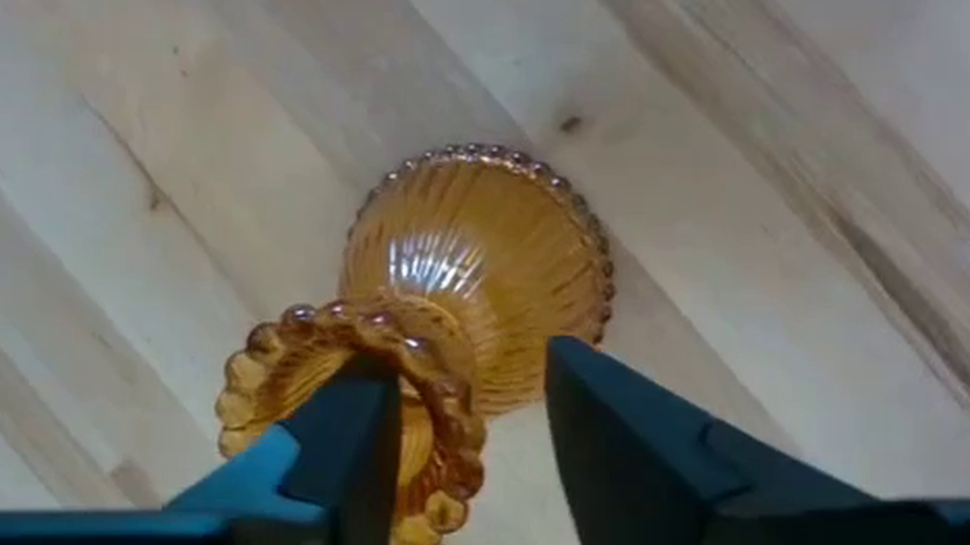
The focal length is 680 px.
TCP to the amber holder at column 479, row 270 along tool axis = 2.5 cm
